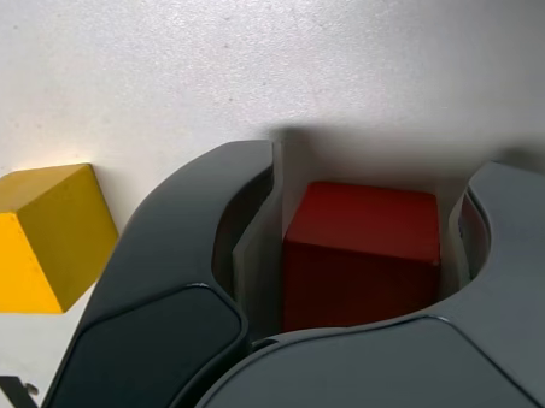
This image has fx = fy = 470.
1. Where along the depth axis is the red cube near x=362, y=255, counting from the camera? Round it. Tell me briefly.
Close to 11 centimetres.
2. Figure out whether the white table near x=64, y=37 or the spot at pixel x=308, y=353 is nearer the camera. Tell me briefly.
The spot at pixel x=308, y=353, by the look of it.
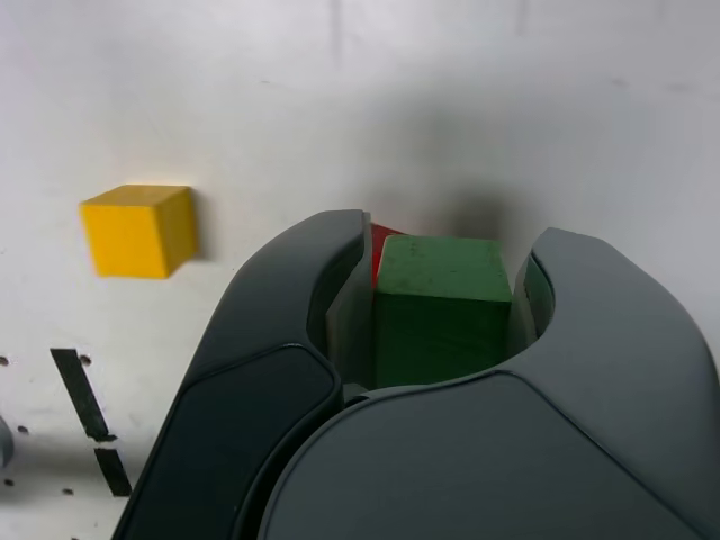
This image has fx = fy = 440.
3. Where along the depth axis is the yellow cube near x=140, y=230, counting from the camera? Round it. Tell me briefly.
Close to 22 centimetres.
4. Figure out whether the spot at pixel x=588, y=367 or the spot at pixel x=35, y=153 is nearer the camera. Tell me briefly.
The spot at pixel x=588, y=367, by the look of it.
